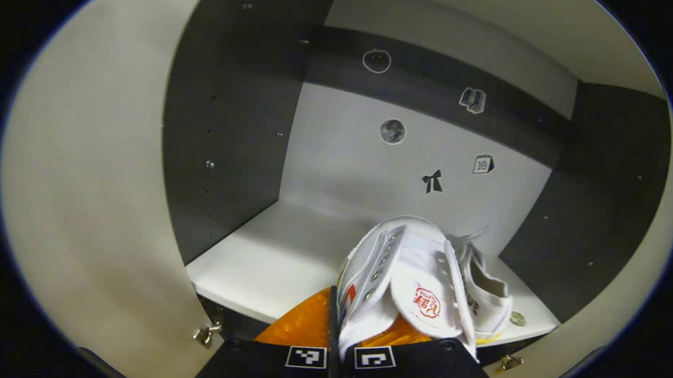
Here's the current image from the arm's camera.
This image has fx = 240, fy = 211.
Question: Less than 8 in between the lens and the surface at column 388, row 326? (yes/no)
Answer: Yes.

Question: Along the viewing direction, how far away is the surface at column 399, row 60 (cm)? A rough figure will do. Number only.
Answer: 30

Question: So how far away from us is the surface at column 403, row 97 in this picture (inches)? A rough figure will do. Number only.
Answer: 13

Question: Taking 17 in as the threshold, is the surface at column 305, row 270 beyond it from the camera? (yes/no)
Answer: No.

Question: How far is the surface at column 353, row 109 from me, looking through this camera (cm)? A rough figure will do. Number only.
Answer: 34

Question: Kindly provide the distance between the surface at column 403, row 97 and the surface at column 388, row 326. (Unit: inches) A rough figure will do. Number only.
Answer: 13

